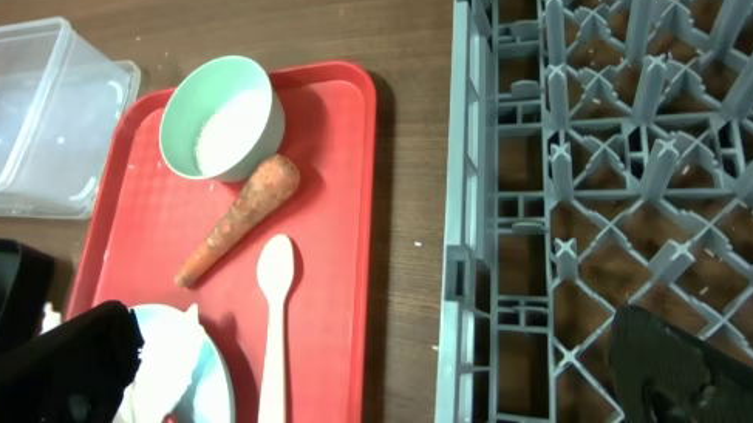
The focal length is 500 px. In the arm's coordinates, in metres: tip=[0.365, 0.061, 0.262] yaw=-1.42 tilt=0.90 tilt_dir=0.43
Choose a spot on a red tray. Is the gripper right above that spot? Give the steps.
Red tray: pixel (161, 209)
Going straight down, the gripper lands at: (510, 357)
Gap right in the image: about -0.313 m
Gap up in the image: about 0.134 m
Image right, in the arm's axes = (cos(yaw), sin(yaw)) = (cos(-1.42), sin(-1.42)) = (0.150, -0.989)
Image up, in the arm's axes = (-sin(yaw), cos(yaw)) = (0.989, 0.150)
Move = gap right * image right + gap up * image up = -0.313 * (0.150, -0.989) + 0.134 * (0.989, 0.150) = (0.086, 0.330) m
Goal = tip + move = (0.365, 0.061) + (0.086, 0.330) = (0.451, 0.391) m
Distance to move = sqrt(0.086^2 + 0.330^2) = 0.341 m
Lined up (within 0.02 m)? 0.341 >= 0.02, so no
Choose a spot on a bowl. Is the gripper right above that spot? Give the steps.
Bowl: pixel (223, 127)
Going straight down, the gripper lands at: (510, 357)
Gap right in the image: about -0.245 m
Gap up in the image: about 0.205 m
Image right, in the arm's axes = (cos(yaw), sin(yaw)) = (cos(-1.42), sin(-1.42)) = (0.150, -0.989)
Image up, in the arm's axes = (-sin(yaw), cos(yaw)) = (0.989, 0.150)
Move = gap right * image right + gap up * image up = -0.245 * (0.150, -0.989) + 0.205 * (0.989, 0.150) = (0.166, 0.273) m
Goal = tip + move = (0.365, 0.061) + (0.166, 0.273) = (0.531, 0.334) m
Distance to move = sqrt(0.166^2 + 0.273^2) = 0.320 m
Lined up (within 0.02 m)? 0.320 >= 0.02, so no
